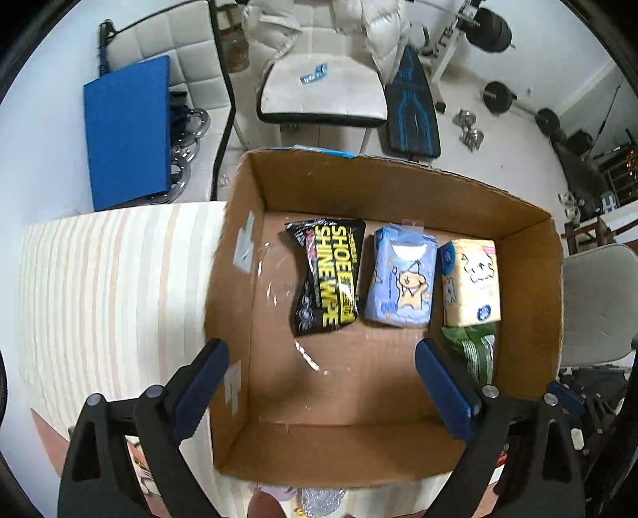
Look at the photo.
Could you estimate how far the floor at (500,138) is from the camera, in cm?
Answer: Close to 112.9cm.
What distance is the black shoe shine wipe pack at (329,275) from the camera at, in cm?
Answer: Roughly 22.8cm from the viewpoint.
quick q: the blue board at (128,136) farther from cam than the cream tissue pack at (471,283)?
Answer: yes
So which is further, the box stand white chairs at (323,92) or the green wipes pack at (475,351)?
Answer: The box stand white chairs, it's more distant.
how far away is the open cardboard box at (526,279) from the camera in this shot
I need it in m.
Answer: Depth: 0.211m.
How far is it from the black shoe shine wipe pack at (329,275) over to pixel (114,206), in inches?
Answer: Best guess: 25.7in.
